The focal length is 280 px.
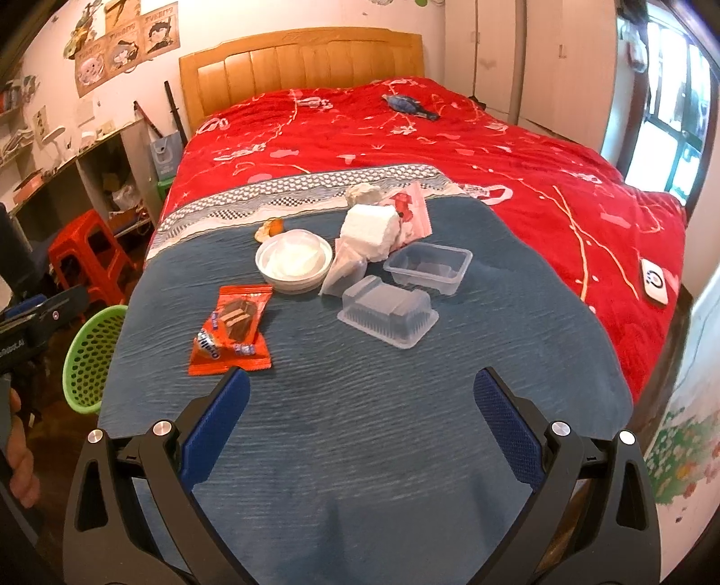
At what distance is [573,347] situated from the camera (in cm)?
21.7

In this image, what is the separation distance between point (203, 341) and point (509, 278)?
0.34m

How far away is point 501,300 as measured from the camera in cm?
26.8

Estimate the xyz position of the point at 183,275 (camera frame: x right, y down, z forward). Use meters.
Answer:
(-0.259, -0.022, 0.343)

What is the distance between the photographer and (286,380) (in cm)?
22.9

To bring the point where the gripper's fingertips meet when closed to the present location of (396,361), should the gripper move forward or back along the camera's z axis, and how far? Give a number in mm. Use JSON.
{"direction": "forward", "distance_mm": 98}

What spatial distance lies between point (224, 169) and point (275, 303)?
0.57 m

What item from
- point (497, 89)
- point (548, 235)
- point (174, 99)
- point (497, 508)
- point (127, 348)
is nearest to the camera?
point (497, 508)

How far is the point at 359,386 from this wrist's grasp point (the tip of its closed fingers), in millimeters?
98

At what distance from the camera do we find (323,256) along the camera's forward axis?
33.2 centimetres

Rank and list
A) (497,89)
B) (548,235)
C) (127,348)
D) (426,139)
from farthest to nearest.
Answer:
(497,89) → (426,139) → (548,235) → (127,348)

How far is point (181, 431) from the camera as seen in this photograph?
2.45 inches

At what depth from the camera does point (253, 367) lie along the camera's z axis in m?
0.23

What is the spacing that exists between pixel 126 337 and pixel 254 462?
26.6cm

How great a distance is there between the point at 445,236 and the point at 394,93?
1.34m

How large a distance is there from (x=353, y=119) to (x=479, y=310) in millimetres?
1139

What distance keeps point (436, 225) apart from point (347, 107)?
4.036ft

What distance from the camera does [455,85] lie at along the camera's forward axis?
1728 mm

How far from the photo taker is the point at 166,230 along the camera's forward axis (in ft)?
1.55

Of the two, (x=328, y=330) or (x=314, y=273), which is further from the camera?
(x=314, y=273)

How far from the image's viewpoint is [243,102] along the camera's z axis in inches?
47.25

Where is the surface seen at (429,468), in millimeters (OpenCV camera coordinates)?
(48, 126, 163)

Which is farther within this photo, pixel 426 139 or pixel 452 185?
pixel 426 139

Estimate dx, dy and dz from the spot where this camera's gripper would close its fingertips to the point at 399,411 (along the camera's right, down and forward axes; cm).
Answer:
(2.7, 5.6, 6.7)

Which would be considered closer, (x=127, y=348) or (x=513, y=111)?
(x=127, y=348)

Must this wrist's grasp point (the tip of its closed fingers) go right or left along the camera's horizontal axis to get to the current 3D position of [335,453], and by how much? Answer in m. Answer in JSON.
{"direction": "left", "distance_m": 0.022}

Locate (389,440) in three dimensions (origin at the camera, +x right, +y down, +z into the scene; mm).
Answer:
(20, 110, 182)
